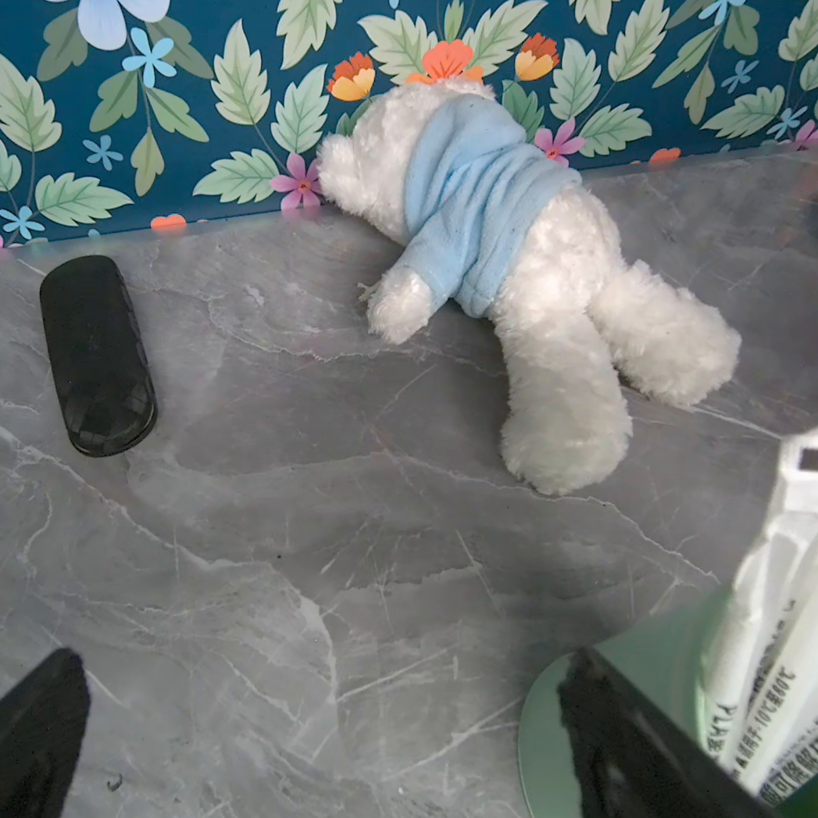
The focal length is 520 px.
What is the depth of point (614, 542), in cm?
32.1
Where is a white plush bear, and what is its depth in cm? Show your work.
Pixel: (526, 258)
Edges: (355, 127), (624, 402)
Span in pixels = sqrt((624 - 355)^2 + (402 - 127)^2) = 385 px
True span ≈ 25.4 cm
Depth = focal length * true span / span in pixels = 520 * 25.4 / 385 = 34.3 cm
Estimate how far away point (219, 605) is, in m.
0.305
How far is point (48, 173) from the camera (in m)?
0.431
